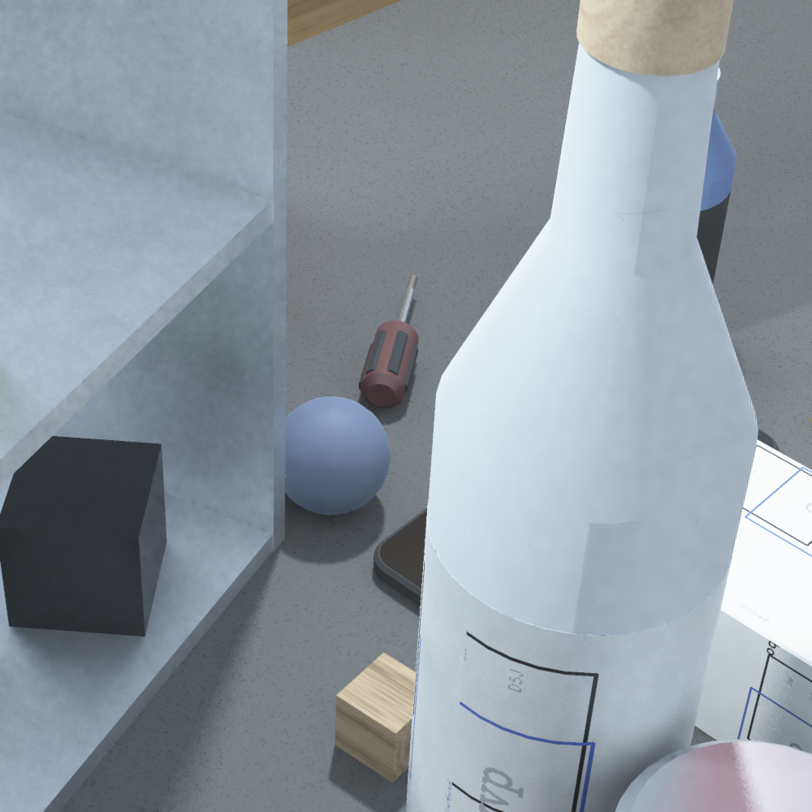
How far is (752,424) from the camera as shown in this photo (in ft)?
1.389

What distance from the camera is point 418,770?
49.7 centimetres

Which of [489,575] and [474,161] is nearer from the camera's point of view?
[489,575]

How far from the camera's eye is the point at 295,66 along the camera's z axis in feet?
3.023

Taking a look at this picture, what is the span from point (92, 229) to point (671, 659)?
8.63 inches

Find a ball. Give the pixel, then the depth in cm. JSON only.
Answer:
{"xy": [334, 455], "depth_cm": 64.2}

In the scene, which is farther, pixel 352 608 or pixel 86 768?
pixel 352 608

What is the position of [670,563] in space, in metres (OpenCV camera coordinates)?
(0.060, 0.036, 0.415)

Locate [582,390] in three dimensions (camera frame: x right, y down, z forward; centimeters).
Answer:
(3.8, -0.3, 39.5)

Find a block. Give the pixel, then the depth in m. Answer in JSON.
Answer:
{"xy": [84, 537], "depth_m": 0.581}

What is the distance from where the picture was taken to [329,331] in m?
0.755

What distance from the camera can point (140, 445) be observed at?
2.014ft

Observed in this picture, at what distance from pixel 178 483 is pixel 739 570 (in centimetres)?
20.5

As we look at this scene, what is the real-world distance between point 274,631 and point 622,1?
327 mm

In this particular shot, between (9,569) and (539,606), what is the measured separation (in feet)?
0.765

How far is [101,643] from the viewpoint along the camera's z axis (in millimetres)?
606

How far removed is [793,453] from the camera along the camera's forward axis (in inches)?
27.91

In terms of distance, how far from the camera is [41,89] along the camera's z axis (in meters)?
0.577

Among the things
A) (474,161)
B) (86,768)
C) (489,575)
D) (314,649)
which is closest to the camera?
(489,575)
